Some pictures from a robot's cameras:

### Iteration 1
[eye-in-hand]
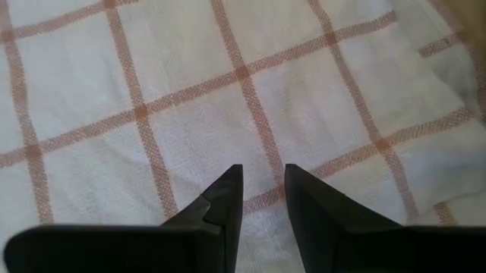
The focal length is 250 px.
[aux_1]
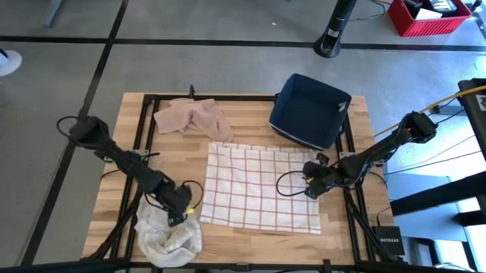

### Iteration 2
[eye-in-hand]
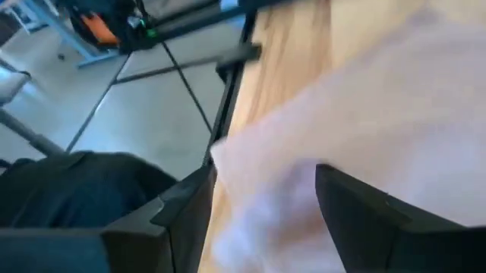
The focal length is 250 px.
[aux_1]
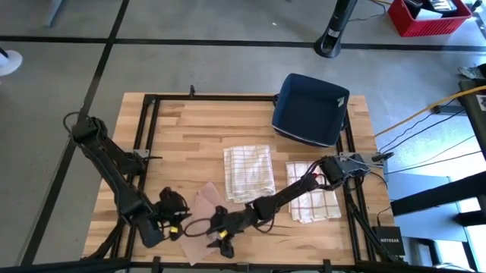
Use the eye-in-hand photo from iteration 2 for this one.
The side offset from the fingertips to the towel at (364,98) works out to 82mm to the right.
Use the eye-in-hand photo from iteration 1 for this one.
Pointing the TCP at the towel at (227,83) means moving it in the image up.
